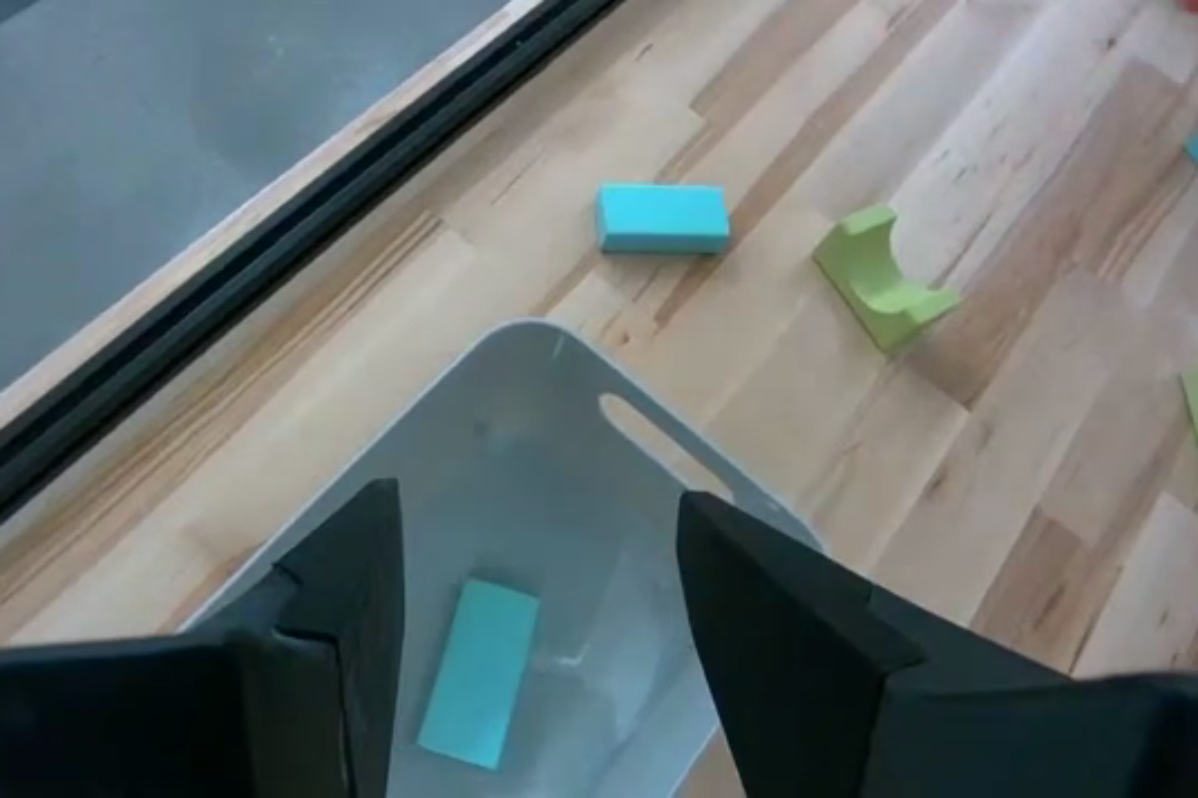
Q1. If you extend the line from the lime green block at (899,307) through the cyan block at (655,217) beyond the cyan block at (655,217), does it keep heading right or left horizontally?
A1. Left

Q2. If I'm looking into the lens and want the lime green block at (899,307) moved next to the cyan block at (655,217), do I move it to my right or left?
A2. Right

